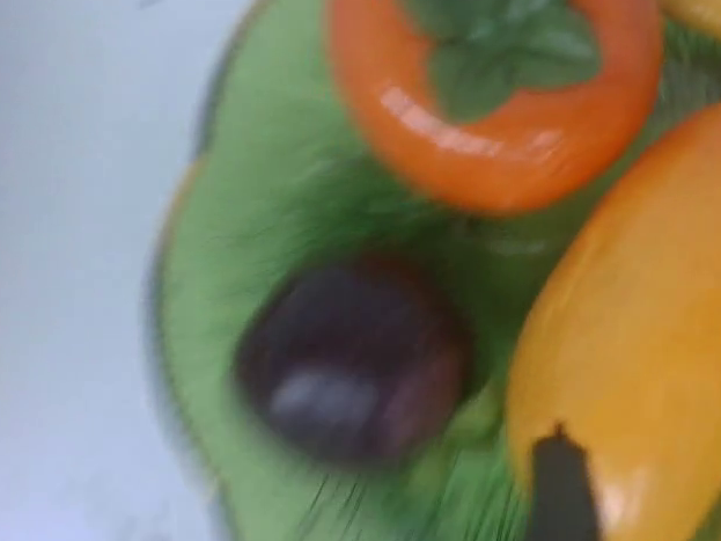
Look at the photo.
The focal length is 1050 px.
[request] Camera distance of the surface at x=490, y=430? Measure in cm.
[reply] The surface at x=490, y=430 sits about 29.4 cm away.
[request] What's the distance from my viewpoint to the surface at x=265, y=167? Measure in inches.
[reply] 11.5 in or so.
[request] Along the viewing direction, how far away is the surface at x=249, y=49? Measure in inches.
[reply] It's 11.1 in away.
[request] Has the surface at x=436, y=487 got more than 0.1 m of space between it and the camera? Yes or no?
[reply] yes
